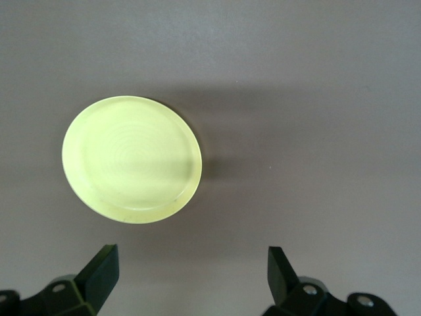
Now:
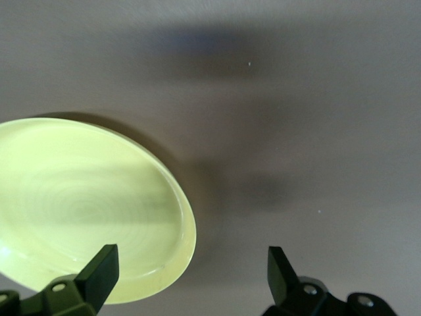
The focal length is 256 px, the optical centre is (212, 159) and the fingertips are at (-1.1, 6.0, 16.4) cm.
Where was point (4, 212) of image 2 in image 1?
[85, 155]
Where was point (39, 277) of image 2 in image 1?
[93, 202]
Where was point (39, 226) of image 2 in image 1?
[103, 166]
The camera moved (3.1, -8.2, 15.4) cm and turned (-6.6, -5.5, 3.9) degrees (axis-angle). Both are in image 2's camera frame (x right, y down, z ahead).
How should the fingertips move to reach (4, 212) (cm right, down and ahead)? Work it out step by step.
Match in image 1: (85, 155)
Lens distortion: small
Corrected for the turn = (85, 155) rotated by (6.6, 5.5, -3.9) degrees = (113, 134)
Disparity in x = 113 − 4 = 109 px
Pixels from centre = 113 − 212 = -99 px
Depth = (focal length × move right − pixels from centre × move ahead) ÷ disparity = (256 × 3.1 − (-99) × 15.4) ÷ 109 = (793.6 − (-1524.6)) ÷ 109 = 2318.2 ÷ 109 = 21.3 cm
Right of the camera ≈ -17.6 cm
Down from the camera ≈ 4.5 cm
Offset = (right, down, depth) − fingertips = (-17.6, 4.5, 21.3) − (-1.1, 6.0, 16.4) = (-16.5, -1.5, 4.9) cm
Between the fingers? no
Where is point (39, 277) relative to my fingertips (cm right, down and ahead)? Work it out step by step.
Match in image 1: (93, 202)
Lens distortion: small
Corrected for the turn = (93, 202) rotated by (6.6, 5.5, -3.9) degrees = (125, 178)
Disparity in y = 178 − 277 = -99 px
Pixels from centre = 178 − 159 = 19 px
Depth = (focal length × move down − pixels from centre × move ahead) ÷ disparity = (256 × (-8.2) − 19 × 15.4) ÷ (-99) = (-2099.2 − 292.6) ÷ (-99) = -2391.8 ÷ (-99) = 24.2 cm
Right of the camera ≈ -16.6 cm
Down from the camera ≈ 11.3 cm
Offset = (right, down, depth) − fingertips = (-16.6, 11.3, 24.2) − (-1.1, 6.0, 16.4) = (-15.5, 5.3, 7.8) cm
Between the fingers? no
